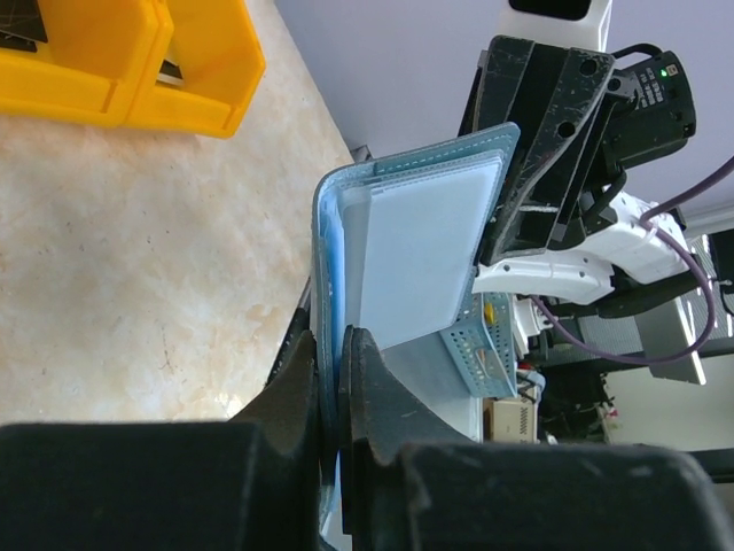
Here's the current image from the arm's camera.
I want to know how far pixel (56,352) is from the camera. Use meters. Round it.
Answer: 0.26 m
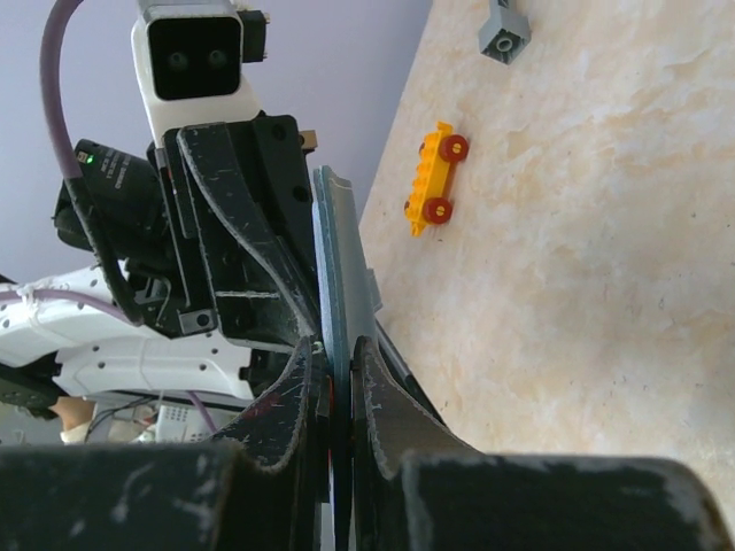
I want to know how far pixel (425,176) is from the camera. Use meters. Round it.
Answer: 0.51 m
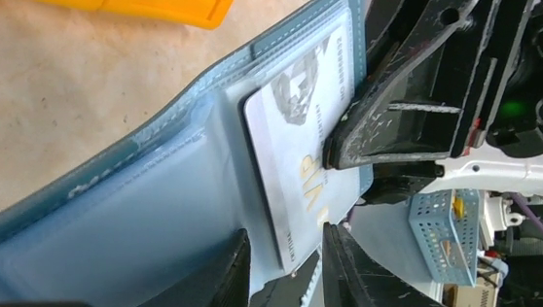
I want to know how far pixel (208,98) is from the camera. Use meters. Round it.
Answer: 0.11 m
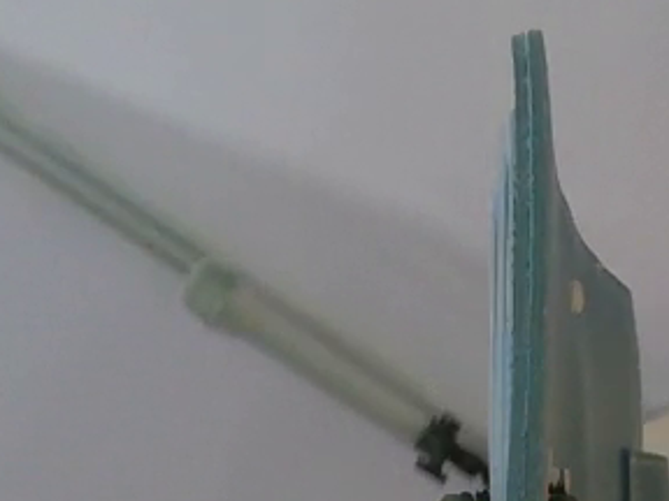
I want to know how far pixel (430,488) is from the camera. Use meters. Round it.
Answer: 1.07 m
